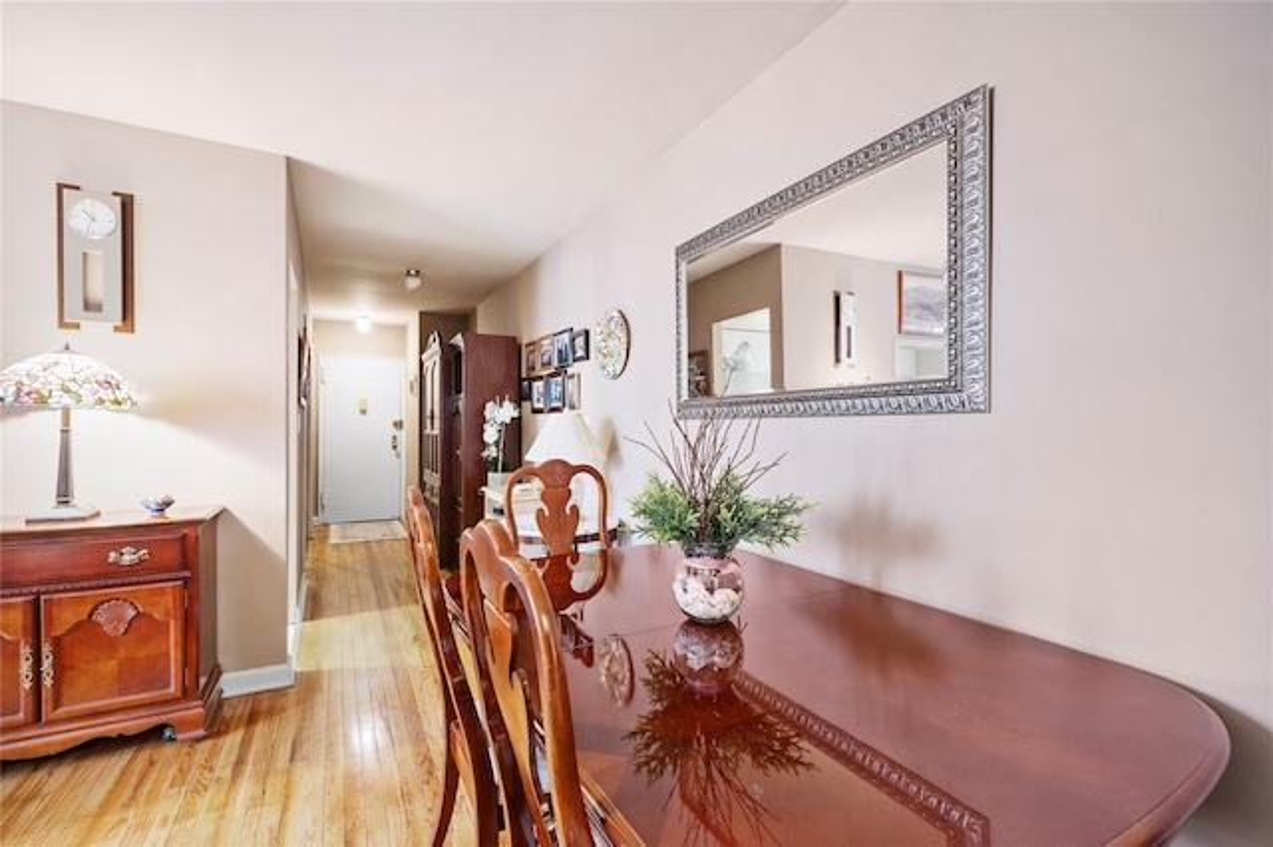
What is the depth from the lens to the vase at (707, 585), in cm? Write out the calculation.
Edge pixels: (671, 589), (744, 589)
Actual size across the line of sight ≈ 15.2 cm
Apparent size = 744 − 671 = 73 px
Focal length ≈ 560 px
Distance = focal length × actual size / apparent size = 560 × 15.2 / 73 = 116.6 cm
